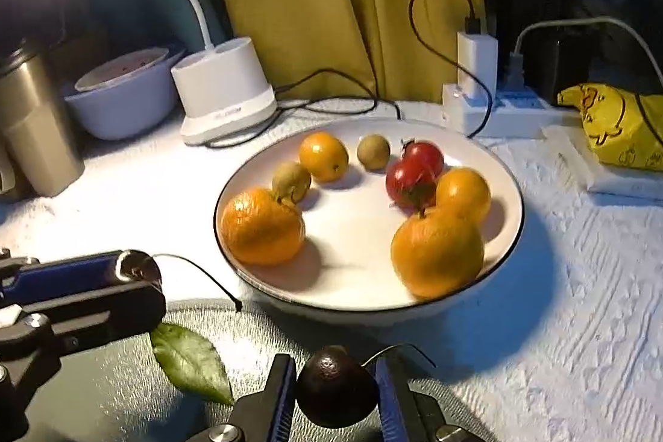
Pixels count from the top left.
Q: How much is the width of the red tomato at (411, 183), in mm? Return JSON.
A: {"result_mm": 28}
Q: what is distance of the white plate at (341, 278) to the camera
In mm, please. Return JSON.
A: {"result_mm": 187}
